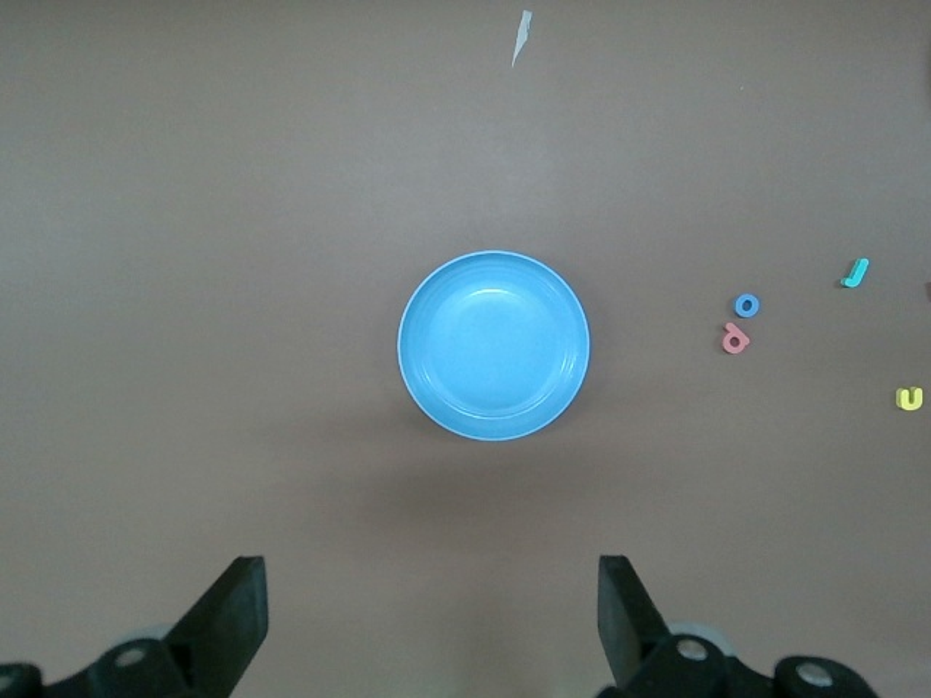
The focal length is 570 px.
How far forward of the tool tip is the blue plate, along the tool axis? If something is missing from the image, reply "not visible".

43.9 cm.

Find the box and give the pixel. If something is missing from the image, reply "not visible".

not visible

